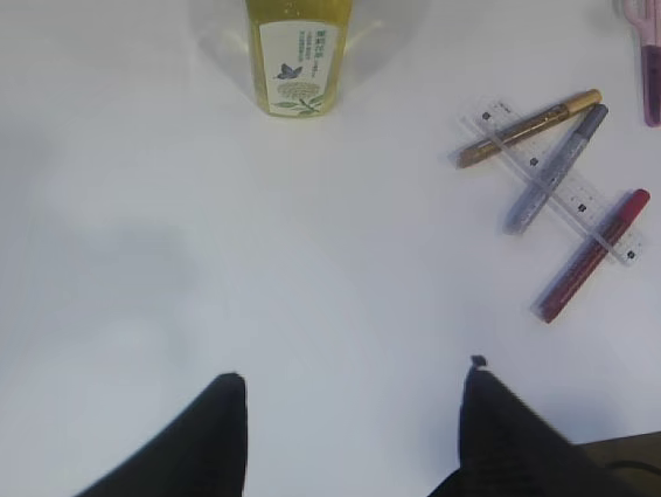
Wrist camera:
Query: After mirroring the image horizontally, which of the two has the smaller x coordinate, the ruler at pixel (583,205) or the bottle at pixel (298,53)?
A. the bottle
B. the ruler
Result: B.
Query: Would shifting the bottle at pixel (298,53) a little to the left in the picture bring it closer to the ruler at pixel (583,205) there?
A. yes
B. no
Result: B.
